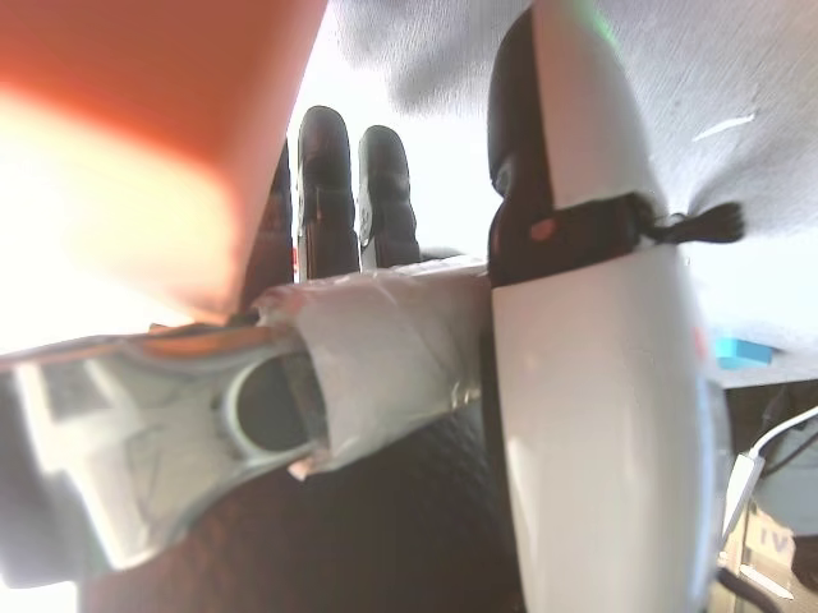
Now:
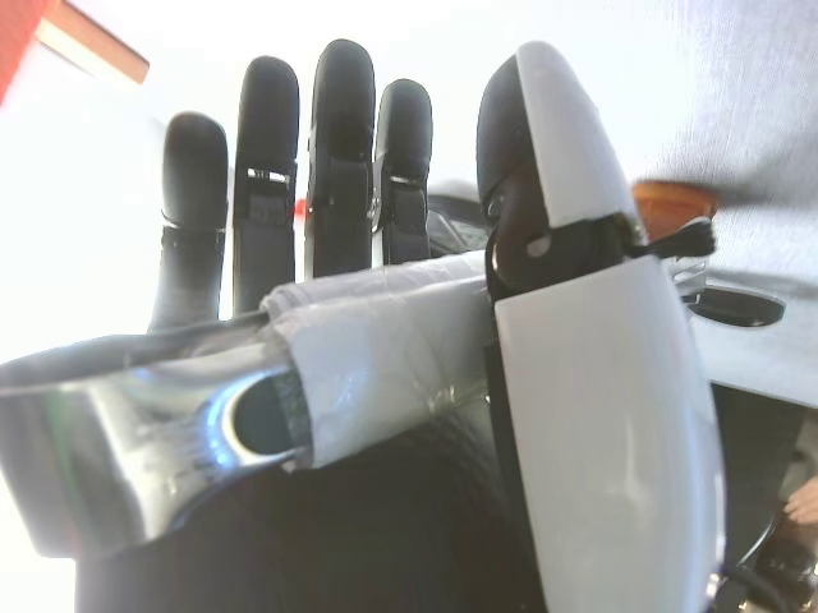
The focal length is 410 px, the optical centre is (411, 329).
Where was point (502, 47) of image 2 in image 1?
hidden
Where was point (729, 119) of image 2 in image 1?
[684, 250]
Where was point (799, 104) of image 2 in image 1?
[729, 250]
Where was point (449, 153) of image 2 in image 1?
[454, 232]
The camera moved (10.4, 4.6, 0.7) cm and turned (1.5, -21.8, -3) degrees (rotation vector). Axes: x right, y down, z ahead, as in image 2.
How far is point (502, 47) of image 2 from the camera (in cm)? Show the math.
Match in image 1: hidden, so can't triangulate
Estimated depth: about 14.1 cm
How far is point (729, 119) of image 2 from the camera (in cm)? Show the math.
Match in image 1: (684, 250)
Lens distortion: too large to triangulate
Estimated depth: about 13.6 cm
